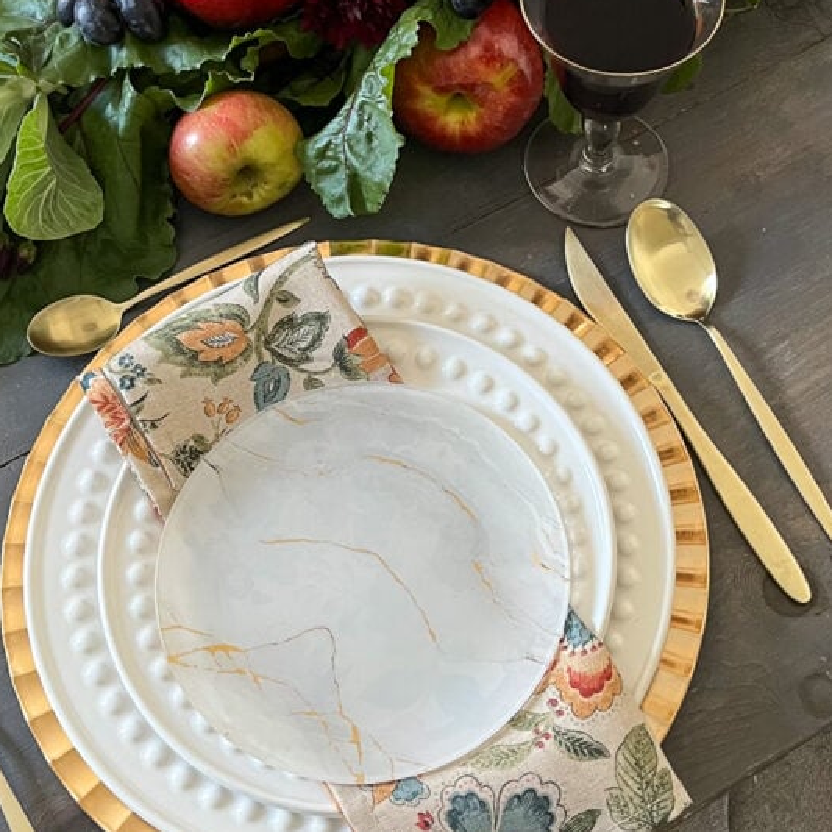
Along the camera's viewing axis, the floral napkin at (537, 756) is 702 mm out.
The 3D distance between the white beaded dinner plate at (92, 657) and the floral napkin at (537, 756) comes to 204 mm.
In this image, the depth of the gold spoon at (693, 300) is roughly 860 mm.
